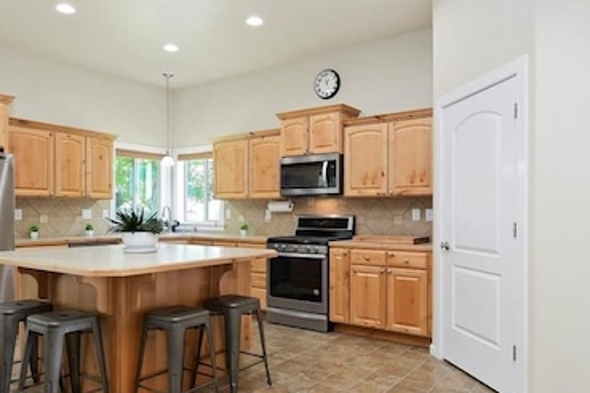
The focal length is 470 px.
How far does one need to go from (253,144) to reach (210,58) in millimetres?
1156

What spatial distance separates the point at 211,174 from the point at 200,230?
32.9 inches

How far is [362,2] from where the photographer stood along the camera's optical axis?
4.33m

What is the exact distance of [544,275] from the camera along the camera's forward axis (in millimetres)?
2788

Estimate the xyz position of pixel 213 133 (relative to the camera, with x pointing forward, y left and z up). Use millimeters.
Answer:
(6793, 1179, 894)

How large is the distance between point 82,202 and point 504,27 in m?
5.07

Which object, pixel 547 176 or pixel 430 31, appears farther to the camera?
pixel 430 31

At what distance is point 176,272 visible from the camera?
10.1 ft

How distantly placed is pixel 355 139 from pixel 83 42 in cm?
313

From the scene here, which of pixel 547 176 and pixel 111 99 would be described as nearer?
pixel 547 176

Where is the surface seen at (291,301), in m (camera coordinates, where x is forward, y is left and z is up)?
(5.03, 0.04, -1.12)

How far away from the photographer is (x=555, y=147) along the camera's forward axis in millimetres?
2781

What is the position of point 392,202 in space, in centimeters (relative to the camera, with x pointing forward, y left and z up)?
(511, -103, -7)

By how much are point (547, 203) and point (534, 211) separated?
0.08 m

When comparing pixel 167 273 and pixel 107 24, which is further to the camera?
pixel 107 24

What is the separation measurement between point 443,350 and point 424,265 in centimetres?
74

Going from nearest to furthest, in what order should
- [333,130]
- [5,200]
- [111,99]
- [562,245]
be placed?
[562,245]
[5,200]
[333,130]
[111,99]

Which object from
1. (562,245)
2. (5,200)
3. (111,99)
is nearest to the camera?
(562,245)

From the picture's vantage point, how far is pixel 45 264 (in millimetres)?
2579

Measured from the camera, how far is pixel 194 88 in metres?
7.02

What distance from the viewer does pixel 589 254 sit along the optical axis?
2663 millimetres

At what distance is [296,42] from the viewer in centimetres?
531

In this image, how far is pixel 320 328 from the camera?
480cm
